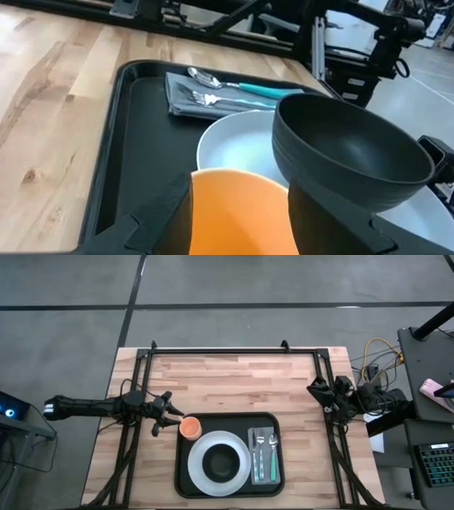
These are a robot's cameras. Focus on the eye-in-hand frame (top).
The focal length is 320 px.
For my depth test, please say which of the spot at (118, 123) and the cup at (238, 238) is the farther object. The spot at (118, 123).
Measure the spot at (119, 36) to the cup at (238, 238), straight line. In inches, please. Around 21.0 inches.
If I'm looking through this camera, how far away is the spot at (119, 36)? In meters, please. Around 0.626 meters.
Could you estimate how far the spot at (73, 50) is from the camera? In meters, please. Around 0.515 meters.
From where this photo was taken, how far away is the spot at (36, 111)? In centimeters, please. Around 35.0 centimeters.
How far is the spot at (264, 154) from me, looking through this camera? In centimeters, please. Around 37.0 centimeters.
